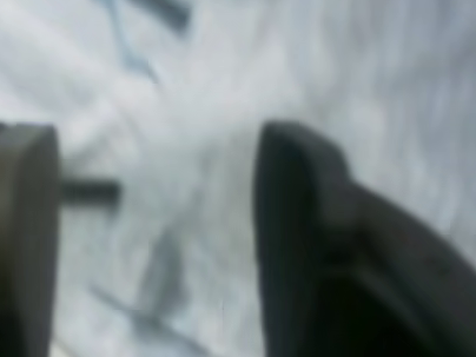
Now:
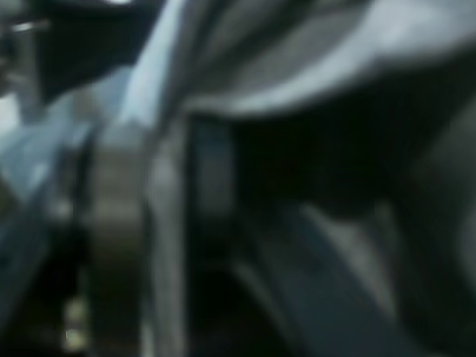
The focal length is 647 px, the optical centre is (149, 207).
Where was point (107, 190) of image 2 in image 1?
moved
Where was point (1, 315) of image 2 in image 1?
on the gripper
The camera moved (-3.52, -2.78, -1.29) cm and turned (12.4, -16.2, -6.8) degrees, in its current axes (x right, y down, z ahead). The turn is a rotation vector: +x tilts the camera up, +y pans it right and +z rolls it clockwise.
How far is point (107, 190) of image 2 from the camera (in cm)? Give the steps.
In image 1: it moved, so can't triangulate
Depth ≈ 9.2 cm
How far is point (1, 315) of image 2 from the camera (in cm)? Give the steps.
In image 1: it moves with the camera, so can't triangulate
Depth ≈ 7.3 cm
